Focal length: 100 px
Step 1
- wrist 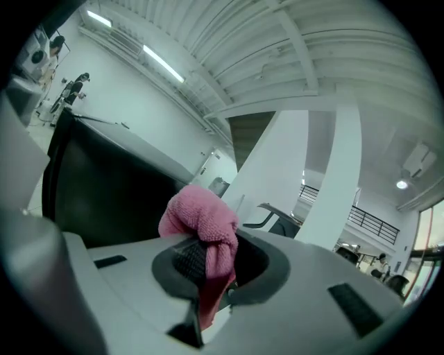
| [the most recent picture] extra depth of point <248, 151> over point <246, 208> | 3.7 ft |
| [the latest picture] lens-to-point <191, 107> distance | 9.1 ft |
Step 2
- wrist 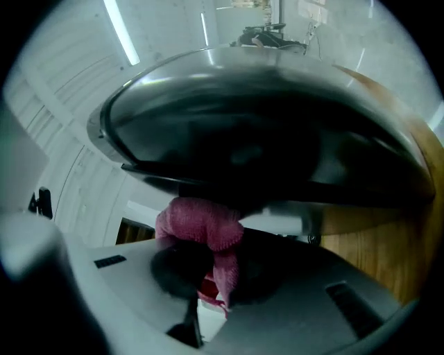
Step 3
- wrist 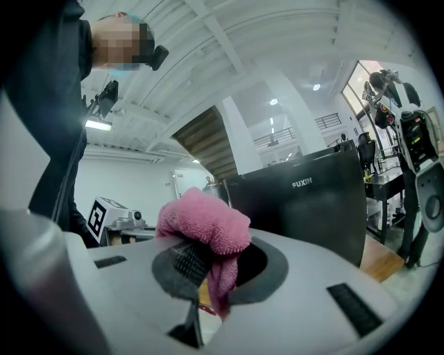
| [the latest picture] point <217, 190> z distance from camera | 8.6 ft |
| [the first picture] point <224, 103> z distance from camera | 6.6 ft |
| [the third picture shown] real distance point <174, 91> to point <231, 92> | 3.1 ft |
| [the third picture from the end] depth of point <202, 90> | 7.1 ft |
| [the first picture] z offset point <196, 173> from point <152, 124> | 4.4 ft |
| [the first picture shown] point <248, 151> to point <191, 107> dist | 7.0 ft |
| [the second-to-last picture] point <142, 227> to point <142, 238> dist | 0.7 ft |
